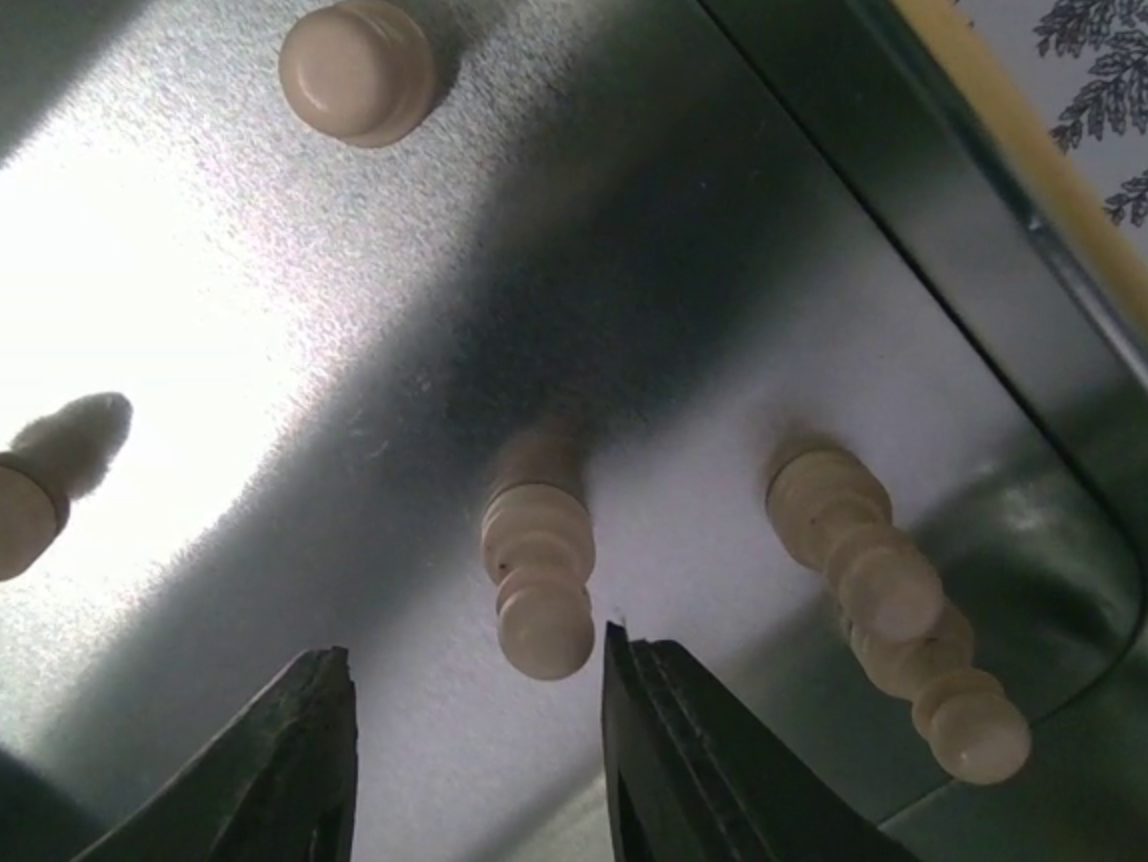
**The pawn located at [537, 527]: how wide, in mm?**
12 millimeters

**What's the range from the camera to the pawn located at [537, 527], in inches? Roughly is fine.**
5 inches

